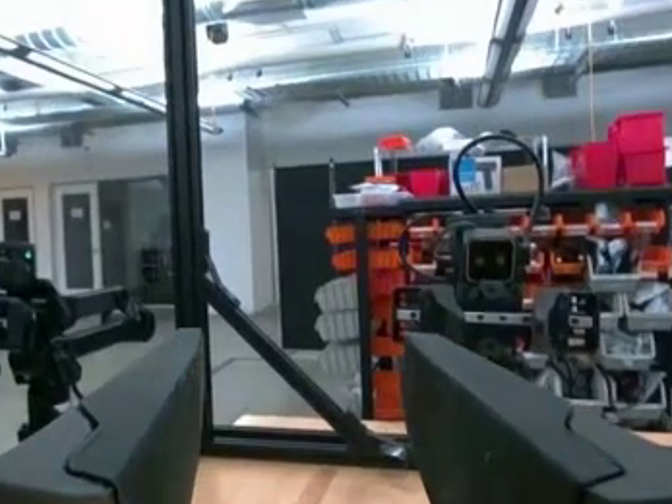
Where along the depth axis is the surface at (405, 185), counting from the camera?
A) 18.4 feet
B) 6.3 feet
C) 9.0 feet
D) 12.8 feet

C) 9.0 feet

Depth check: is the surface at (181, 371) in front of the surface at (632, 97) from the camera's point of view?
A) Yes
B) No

A) Yes

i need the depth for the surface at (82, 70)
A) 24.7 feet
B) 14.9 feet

B) 14.9 feet

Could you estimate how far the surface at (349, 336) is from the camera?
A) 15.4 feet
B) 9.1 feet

B) 9.1 feet

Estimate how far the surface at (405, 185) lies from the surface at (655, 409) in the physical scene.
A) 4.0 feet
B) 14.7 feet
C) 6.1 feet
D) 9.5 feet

A) 4.0 feet

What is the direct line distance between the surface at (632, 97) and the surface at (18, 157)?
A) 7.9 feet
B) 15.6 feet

B) 15.6 feet

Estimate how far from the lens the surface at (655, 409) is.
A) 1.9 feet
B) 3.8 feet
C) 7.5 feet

C) 7.5 feet

